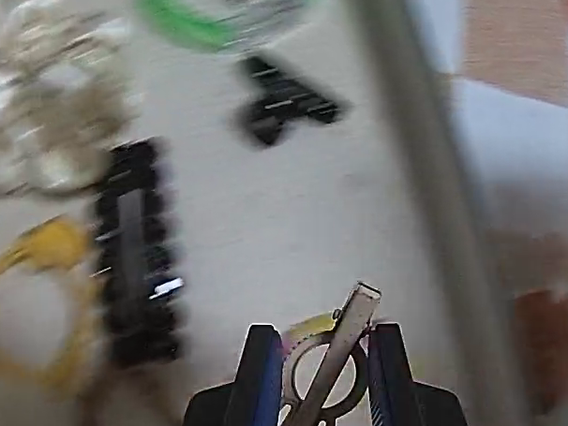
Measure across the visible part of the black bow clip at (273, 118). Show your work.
Actual span ≈ 3.1 cm
Edges: (256, 145), (300, 76)
Span in pixels = √((300 - 256)² + (145 - 76)²) = 82 px
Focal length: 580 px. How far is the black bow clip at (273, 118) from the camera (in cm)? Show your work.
Depth = focal length · actual span / span in pixels = 580 · 3.1 / 82 = 21.9 cm
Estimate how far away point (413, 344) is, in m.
0.214
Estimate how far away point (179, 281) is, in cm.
19.5
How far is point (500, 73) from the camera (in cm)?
26.1
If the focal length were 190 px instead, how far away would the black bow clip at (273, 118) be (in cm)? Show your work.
Depth = focal length · actual span / span in pixels = 190 · 3.1 / 82 = 7.2 cm
